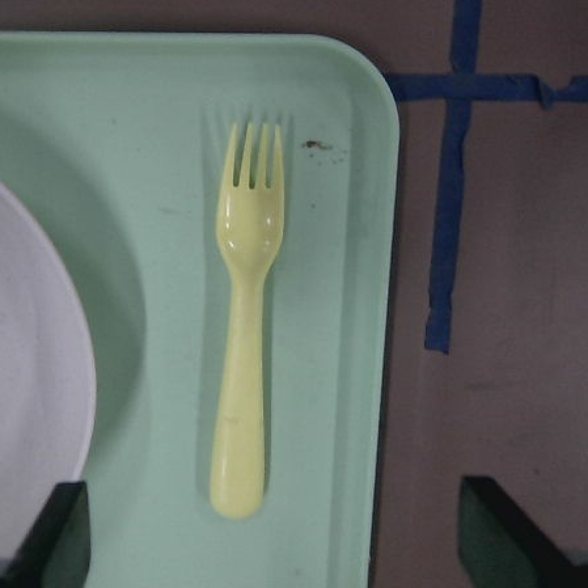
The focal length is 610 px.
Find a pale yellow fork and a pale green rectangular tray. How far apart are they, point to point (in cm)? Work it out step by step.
Pale yellow fork: pixel (250, 211), depth: about 22.3 cm
Pale green rectangular tray: pixel (101, 128), depth: about 22.7 cm
Offset in the image plane: about 6.4 cm
Depth offset = 22.7 - 22.3 = 0.4 cm
Total distance = sqrt(offset in the image plane^2 + depth offset^2) = sqrt(6.4^2 + 0.4^2) = 6.4 cm
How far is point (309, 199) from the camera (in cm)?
23.3
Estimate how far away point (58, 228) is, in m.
0.233
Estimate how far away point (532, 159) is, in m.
0.232
